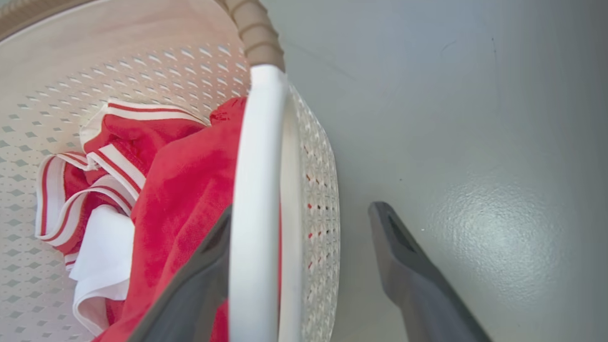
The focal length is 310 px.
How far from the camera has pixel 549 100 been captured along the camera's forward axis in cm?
17.9

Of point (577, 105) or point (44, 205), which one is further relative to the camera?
point (44, 205)

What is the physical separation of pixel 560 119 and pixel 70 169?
0.345 metres

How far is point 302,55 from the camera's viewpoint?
0.244m

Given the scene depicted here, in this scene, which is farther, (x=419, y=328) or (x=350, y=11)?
(x=350, y=11)

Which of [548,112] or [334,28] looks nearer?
[548,112]

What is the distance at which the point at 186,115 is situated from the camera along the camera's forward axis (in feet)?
0.711

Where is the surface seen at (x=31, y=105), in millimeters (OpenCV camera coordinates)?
(-194, -47, 209)

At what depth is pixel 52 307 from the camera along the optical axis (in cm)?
23.2

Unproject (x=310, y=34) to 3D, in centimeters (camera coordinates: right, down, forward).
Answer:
(0.5, -10.8, 24.5)

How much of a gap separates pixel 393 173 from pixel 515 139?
72 mm

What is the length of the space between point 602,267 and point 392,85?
158 millimetres

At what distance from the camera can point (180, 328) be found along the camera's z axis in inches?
2.48

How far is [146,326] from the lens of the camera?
0.061 m

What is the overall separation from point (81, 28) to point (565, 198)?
0.915ft

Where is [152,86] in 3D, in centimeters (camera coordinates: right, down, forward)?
(-10.2, -5.7, 20.5)

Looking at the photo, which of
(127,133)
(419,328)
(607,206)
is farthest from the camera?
(127,133)

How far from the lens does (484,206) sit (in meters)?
0.184

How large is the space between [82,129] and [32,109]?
0.109 feet

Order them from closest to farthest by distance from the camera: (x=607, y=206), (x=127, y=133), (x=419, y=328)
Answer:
(x=419, y=328) < (x=607, y=206) < (x=127, y=133)

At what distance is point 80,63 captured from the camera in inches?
7.43

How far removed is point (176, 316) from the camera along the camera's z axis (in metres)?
0.064

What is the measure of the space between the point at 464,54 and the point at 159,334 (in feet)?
0.729
